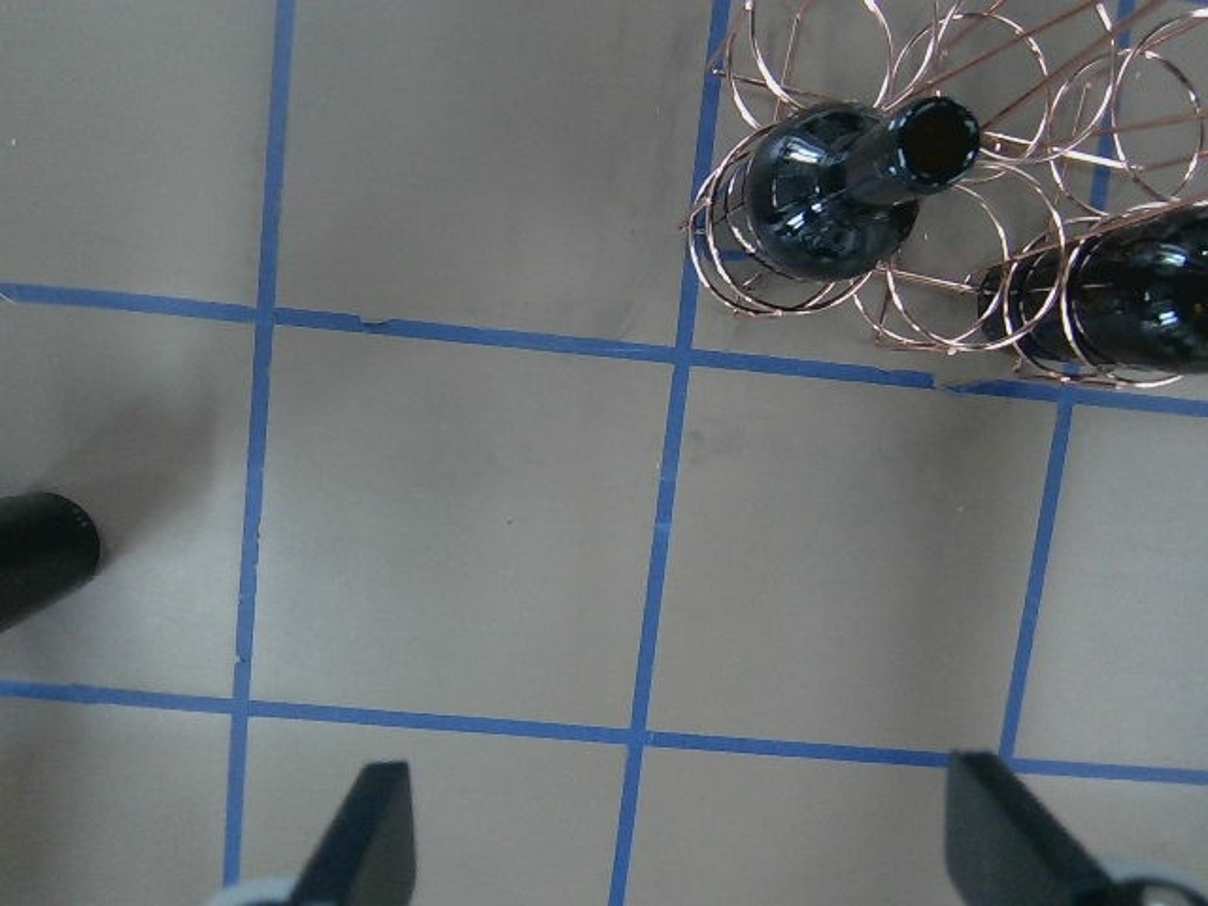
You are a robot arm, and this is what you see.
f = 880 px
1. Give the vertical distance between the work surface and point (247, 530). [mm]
0
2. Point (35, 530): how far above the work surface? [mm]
55
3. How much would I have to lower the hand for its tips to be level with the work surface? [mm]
369
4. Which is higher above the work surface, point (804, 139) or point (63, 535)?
point (804, 139)
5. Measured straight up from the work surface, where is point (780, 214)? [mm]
167
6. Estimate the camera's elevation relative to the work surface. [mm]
520
